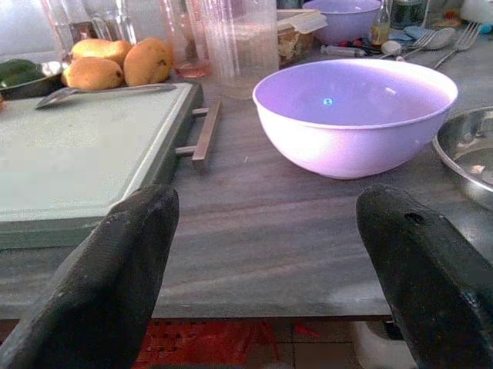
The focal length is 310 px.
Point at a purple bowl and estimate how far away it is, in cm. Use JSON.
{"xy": [354, 114], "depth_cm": 26.2}
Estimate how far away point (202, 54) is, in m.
0.50
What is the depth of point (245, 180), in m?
0.25
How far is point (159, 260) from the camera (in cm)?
8.2
